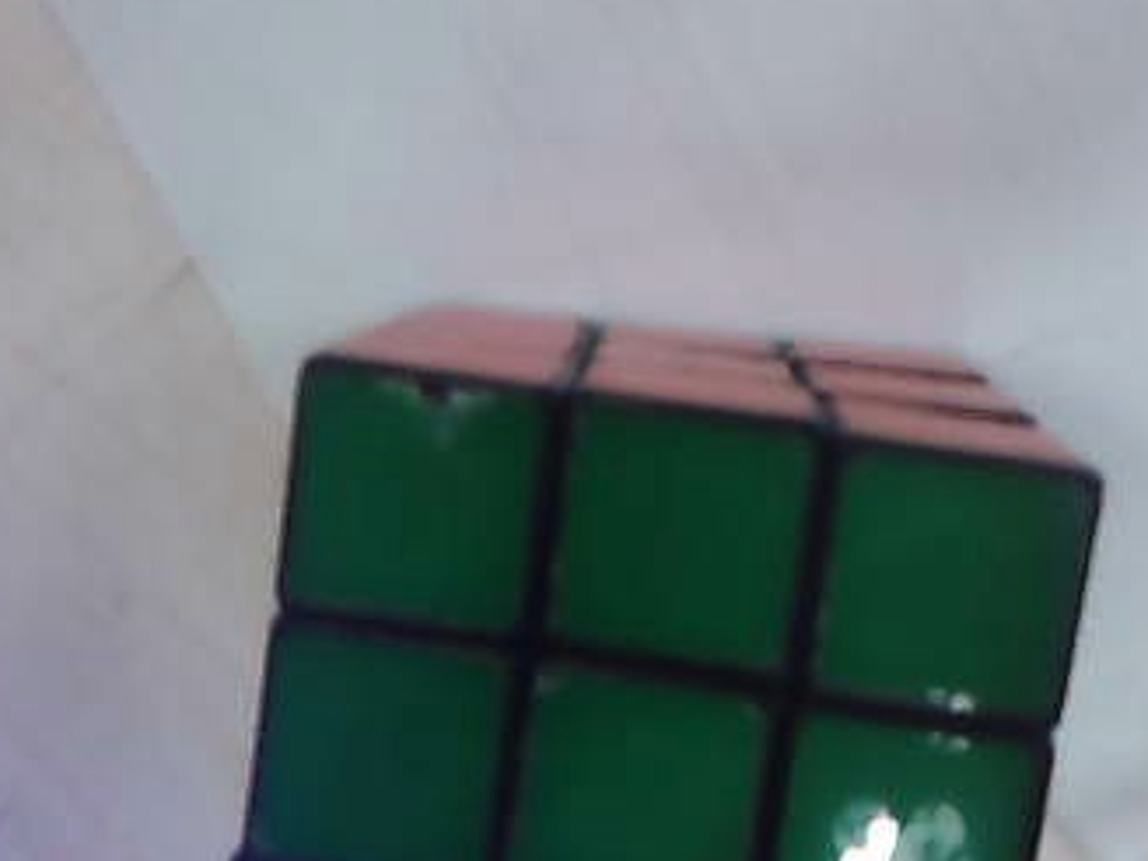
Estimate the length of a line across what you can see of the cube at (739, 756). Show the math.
Actual size: about 5.8 cm
Opposite edges: (268, 670), (1042, 812)
Apparent size = sqrt((1042 - 268)^2 + (812 - 670)^2) = 787 px
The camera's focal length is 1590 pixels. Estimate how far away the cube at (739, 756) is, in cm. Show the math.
Distance from the camera = focal length * actual size / apparent size = 1590 * 5.8 / 787 = 11.7 cm
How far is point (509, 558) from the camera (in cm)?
11.7
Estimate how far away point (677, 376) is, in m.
0.133
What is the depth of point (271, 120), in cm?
17.2
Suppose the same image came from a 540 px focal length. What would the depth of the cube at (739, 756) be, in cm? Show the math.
Distance from the camera = focal length * actual size / apparent size = 540 * 5.8 / 787 = 4.0 cm
